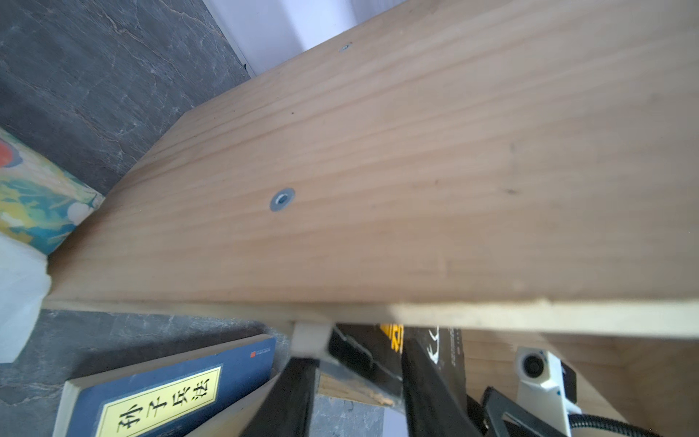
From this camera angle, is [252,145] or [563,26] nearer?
[563,26]

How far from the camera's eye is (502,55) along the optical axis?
0.09 meters

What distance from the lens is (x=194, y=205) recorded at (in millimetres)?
117

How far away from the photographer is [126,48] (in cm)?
22.9

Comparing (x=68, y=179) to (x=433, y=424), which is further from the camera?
(x=68, y=179)

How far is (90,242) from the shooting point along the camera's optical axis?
14.6 centimetres

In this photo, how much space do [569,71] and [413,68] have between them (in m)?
0.06

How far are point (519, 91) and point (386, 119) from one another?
1.63 inches

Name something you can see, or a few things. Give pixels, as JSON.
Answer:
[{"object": "floral packet", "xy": [38, 196]}]

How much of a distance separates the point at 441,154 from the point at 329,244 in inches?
1.53

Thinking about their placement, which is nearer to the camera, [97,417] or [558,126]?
[558,126]

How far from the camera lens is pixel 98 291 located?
0.10m

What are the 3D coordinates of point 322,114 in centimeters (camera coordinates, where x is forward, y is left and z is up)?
(11.8, 1.5, 4.5)

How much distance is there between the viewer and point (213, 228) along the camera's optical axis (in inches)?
3.81

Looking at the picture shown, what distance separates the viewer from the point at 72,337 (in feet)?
0.58

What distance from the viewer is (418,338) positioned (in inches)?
4.21

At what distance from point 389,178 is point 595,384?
40.4cm

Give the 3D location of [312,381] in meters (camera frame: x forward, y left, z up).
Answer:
(0.080, 0.013, -0.050)
